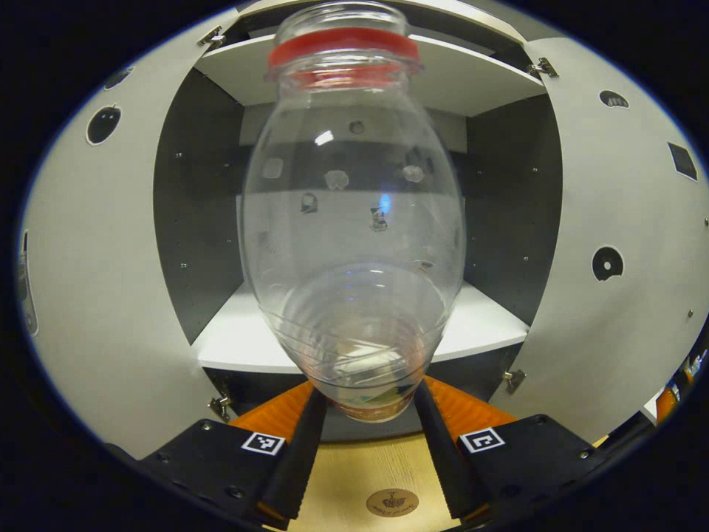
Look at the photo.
Operator: In this image, is point (485,175) over 0.6 meters away from the camera?
Robot: No.
Operator: Can you tell how much farther the camera is from point (518,222) than from point (546,257)? Report lengths in meters. Reply in plain English.
Robot: Compared with point (546,257), point (518,222) is farther from the lens by 0.059 meters.
Operator: depth from camera for point (222,148)
Report lengths in meters. Reply in plain English.
Robot: Point (222,148) appears at a camera distance of 0.319 meters.
Operator: I need to know: is point (481,435) nearer the camera than point (186,154) is?
Robot: Yes.
Operator: How far from point (546,257) is point (481,435)? Report lengths in meters. Reply in plain English.
Robot: In the real scene, point (481,435) and point (546,257) are separated by 0.308 meters, point to point.
Operator: Quick one: depth of point (196,142)? Report lengths in meters. Reply in plain English.
Robot: The range from the camera to point (196,142) is 0.228 meters.
